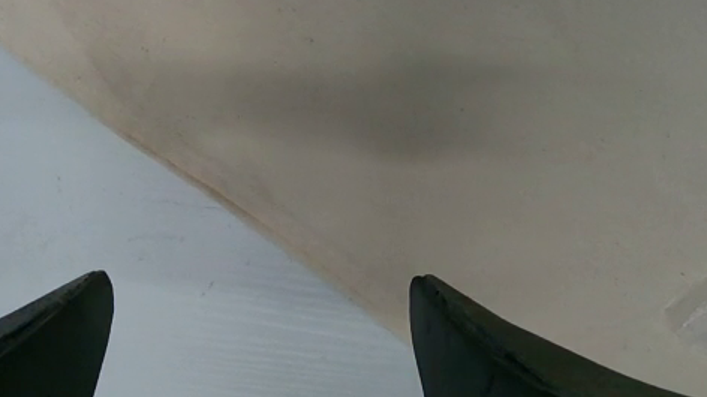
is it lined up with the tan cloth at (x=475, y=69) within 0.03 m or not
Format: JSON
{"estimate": false}
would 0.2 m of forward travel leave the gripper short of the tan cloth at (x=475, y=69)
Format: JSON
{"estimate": false}
